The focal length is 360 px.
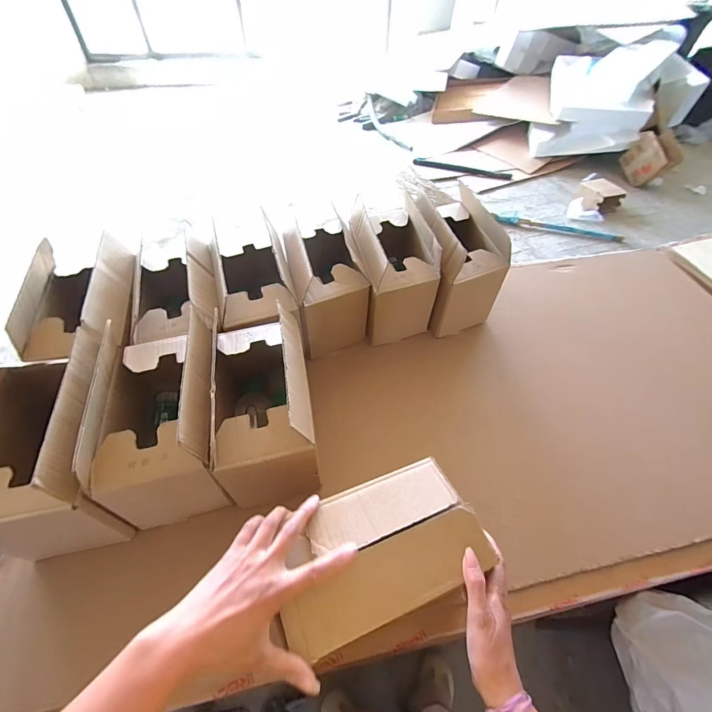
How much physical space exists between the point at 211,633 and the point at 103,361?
352 mm

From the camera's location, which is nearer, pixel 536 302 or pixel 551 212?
pixel 536 302

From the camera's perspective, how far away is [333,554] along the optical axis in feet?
1.17

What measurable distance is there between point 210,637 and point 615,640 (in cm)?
90.4

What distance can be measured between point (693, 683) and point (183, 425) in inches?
40.22

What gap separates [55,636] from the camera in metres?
0.47

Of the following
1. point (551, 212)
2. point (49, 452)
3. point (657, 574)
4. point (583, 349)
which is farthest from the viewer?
point (551, 212)

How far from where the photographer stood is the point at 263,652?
0.30 meters

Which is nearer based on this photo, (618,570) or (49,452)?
(49,452)

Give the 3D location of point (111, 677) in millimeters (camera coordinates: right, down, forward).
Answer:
(-178, 233, 260)

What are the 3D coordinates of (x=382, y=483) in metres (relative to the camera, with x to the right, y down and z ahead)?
(0.031, 0.150, 0.422)

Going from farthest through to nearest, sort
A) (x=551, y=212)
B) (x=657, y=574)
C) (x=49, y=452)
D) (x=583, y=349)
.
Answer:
(x=551, y=212) → (x=583, y=349) → (x=657, y=574) → (x=49, y=452)

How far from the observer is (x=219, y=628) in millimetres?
296

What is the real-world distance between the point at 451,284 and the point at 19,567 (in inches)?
30.83

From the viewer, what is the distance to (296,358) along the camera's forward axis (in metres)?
0.51

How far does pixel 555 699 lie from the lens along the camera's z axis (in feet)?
3.29

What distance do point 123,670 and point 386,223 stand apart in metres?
0.74

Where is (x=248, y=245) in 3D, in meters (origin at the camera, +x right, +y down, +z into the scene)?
(-0.206, -0.212, 0.686)

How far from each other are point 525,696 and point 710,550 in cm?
43.6

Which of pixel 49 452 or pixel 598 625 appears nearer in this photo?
pixel 49 452

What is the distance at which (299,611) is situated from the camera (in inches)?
13.47

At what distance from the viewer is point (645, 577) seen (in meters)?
0.51

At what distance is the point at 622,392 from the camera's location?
85.8 centimetres
